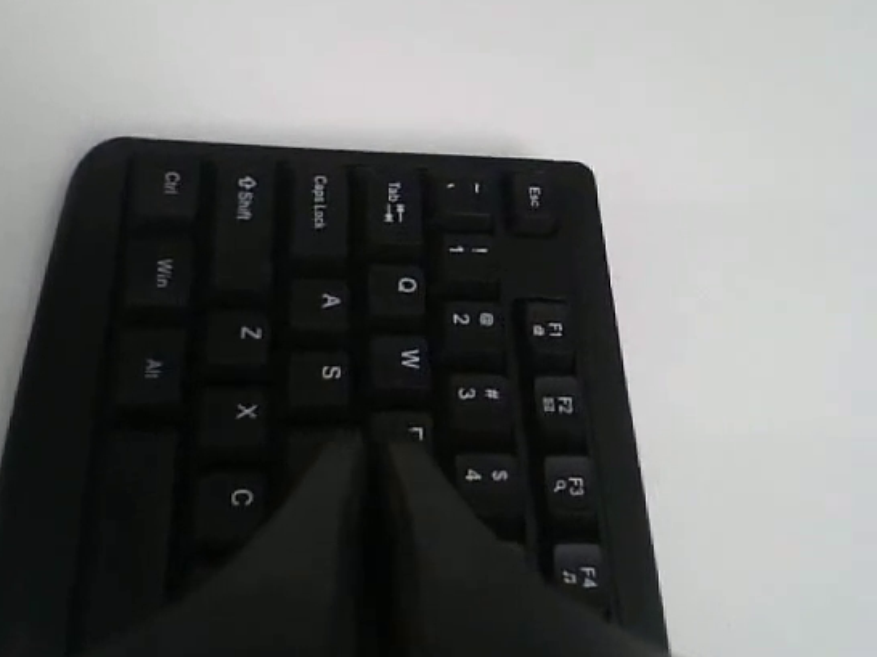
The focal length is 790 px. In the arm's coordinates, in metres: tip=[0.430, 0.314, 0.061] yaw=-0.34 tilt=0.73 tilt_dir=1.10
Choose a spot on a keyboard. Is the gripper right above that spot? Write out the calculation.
Keyboard: pixel (251, 302)
Where the gripper would land: (323, 556)
Offset right in the picture: about -0.021 m
Offset up in the picture: about 0.057 m
Picture right, in the arm's axes = (cos(yaw), sin(yaw)) = (cos(-0.34), sin(-0.34)) = (0.943, -0.333)
Picture up, in the arm's axes = (-sin(yaw), cos(yaw)) = (0.333, 0.943)
Move = offset right * picture right + offset up * picture up = -0.021 * (0.943, -0.333) + 0.057 * (0.333, 0.943) = (-0.001, 0.061) m
Target = tip + move = (0.430, 0.314) + (-0.001, 0.061) = (0.429, 0.375) m
Distance to move = sqrt((-0.001)^2 + 0.061^2) = 0.061 m
Lined up (within 0.02 m)? 0.061 >= 0.02, so no
